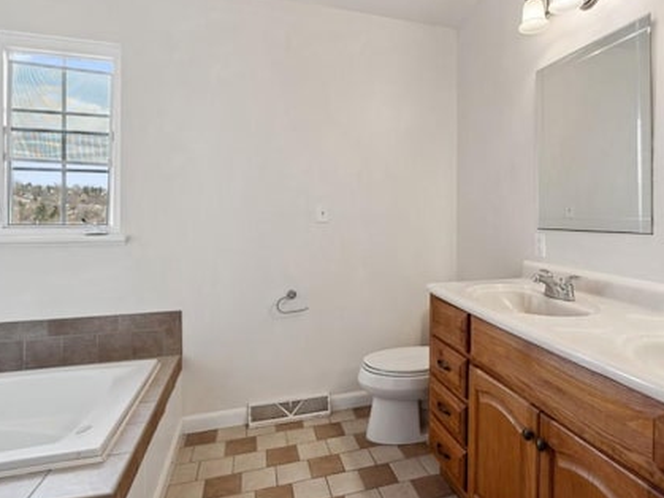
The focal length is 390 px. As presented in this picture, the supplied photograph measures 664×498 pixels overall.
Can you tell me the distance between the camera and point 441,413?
5.57ft

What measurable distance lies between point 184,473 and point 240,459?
0.79 feet

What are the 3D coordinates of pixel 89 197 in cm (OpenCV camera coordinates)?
(-123, -28, 222)

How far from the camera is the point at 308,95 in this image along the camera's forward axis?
90.6 inches

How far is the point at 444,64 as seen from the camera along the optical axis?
2.46 metres

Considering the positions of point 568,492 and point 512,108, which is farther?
point 512,108

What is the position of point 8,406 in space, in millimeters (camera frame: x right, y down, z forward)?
(-1408, 683, 2039)

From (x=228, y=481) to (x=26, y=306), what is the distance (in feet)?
4.22

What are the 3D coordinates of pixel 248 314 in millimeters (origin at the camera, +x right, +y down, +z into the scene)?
(-454, 360, 2372)

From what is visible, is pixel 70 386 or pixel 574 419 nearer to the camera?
pixel 574 419

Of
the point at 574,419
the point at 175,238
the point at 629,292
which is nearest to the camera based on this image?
the point at 574,419

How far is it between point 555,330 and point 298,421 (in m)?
1.75

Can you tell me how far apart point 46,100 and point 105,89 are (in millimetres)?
264

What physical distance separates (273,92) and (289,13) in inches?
18.9

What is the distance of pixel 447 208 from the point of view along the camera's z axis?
8.36ft

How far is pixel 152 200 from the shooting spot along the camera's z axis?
2209 mm

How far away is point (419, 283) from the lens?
2.56m

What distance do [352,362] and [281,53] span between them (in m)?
1.90

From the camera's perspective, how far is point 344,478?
1.87 metres

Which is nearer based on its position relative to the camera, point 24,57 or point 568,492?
point 568,492

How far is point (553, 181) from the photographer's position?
164 centimetres

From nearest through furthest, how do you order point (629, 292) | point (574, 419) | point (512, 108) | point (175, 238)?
point (574, 419)
point (629, 292)
point (512, 108)
point (175, 238)

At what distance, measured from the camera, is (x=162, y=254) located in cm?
225
